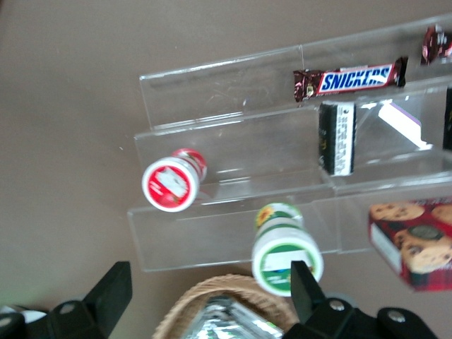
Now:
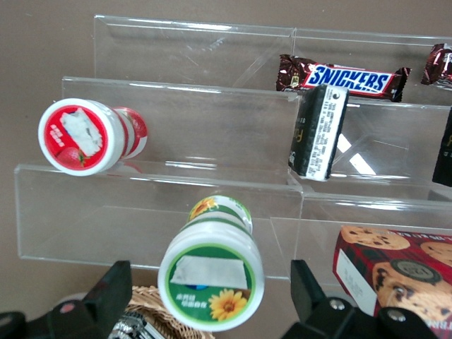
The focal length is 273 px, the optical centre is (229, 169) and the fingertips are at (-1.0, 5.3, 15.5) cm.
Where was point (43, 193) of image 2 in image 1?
[151, 226]
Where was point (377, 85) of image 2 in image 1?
[381, 77]
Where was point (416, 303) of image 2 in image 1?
[425, 255]
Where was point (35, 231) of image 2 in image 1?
[151, 252]
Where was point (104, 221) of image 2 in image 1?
[195, 236]
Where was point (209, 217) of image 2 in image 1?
[274, 224]
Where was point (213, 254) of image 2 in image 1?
[285, 249]
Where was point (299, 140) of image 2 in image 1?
[324, 147]
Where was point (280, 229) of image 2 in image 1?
[323, 216]
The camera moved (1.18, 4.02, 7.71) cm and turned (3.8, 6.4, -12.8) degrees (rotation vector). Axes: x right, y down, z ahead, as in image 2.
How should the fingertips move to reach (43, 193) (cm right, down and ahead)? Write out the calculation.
In image 1: (151, 226)
Lens distortion: small
With the camera's turn undone = (151, 226) rotated by (-3.8, -6.4, 12.8) degrees = (102, 224)
Shift in x = 102 - 43 = 59 px
Pixels from centre = 102 - 229 = -127 px
Depth = (focal length · move right - pixels from centre · move ahead) / shift = (273 · 1.18 - (-127) · 7.71) / 59 = (322.14 - (-979.17)) / 59 = 1301.31 / 59 = 22.1 cm
Right of the camera ≈ -15.3 cm
Down from the camera ≈ 2.0 cm
Offset = (right, down, depth) - fingertips = (-15.3, 2.0, 22.1) - (-1.0, 5.3, 15.5) = (-14.3, -3.3, 6.6) cm
Between the fingers? no
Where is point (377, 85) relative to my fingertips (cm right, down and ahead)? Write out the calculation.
In image 1: (381, 77)
Lens distortion: small
With the camera's turn undone = (381, 77) rotated by (-3.8, -6.4, 12.8) degrees = (355, 131)
Shift in y = 131 - 85 = 46 px
Pixels from centre = 131 - 169 = -38 px
Depth = (focal length · move down - pixels from centre · move ahead) / shift = (273 · 4.02 - (-38) · 7.71) / 46 = (1097.46 - (-292.98)) / 46 = 1390.44 / 46 = 30.2 cm
Right of the camera ≈ 16.6 cm
Down from the camera ≈ -9.4 cm
Offset = (right, down, depth) - fingertips = (16.6, -9.4, 30.2) - (-1.0, 5.3, 15.5) = (17.6, -14.7, 14.7) cm
Between the fingers? no
